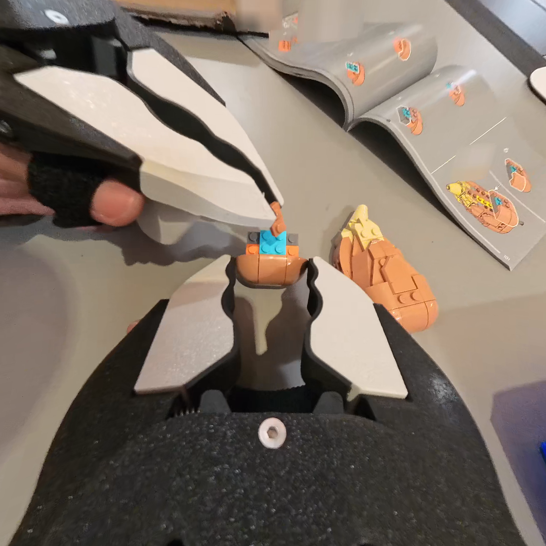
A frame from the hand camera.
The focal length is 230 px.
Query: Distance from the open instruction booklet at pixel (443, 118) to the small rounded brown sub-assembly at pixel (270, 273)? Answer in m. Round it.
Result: 0.21 metres.
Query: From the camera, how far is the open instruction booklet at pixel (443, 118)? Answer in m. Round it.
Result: 0.20 metres.
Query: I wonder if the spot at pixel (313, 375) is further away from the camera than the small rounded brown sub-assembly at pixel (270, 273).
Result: No.
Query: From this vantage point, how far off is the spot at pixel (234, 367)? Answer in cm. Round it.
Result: 7 centimetres.
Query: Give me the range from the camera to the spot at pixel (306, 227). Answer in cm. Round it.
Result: 18 centimetres.
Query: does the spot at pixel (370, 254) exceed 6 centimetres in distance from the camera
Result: Yes.
